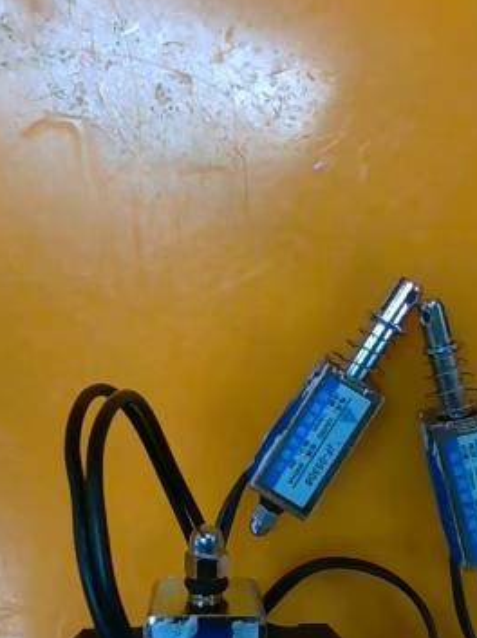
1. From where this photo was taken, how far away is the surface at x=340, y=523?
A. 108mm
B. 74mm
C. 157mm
C.
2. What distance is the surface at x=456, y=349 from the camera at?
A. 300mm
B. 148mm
B.
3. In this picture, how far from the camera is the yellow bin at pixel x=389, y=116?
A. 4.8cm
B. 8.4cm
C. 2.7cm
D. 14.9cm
D.
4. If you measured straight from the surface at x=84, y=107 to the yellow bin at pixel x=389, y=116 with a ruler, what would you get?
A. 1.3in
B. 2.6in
B.
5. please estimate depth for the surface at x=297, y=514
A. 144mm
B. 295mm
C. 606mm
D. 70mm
A.
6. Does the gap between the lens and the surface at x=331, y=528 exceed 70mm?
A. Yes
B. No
A.
